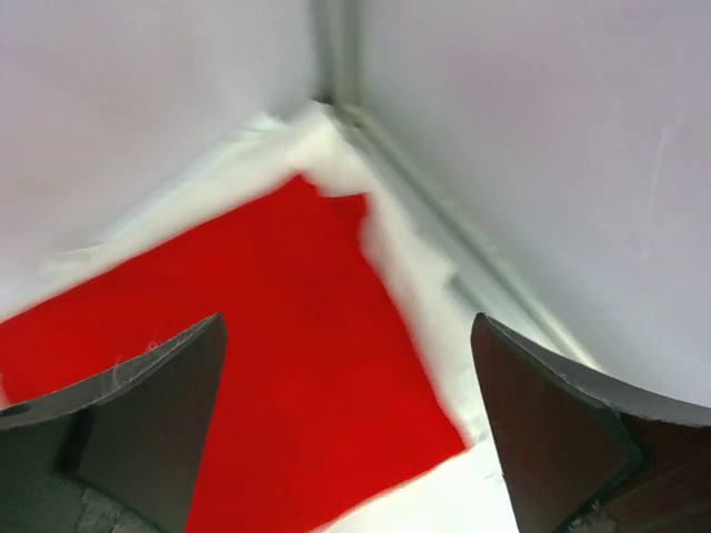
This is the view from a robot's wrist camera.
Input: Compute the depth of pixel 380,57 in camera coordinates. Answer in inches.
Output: Around 11.7 inches.
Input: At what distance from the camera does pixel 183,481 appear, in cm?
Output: Around 11.3 centimeters.
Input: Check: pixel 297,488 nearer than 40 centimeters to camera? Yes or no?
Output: Yes.
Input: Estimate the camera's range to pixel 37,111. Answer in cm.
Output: Around 21.3 centimeters.
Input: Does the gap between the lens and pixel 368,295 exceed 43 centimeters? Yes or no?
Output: No.
